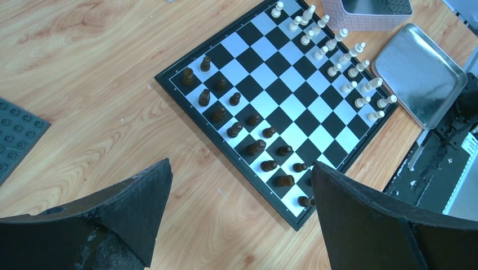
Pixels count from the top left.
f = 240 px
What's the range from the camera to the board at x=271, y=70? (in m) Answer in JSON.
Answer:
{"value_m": 0.413}
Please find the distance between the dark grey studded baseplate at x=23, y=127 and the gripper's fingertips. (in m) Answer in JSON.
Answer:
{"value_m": 0.334}
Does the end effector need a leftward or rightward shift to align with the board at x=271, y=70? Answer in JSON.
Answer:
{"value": "right"}
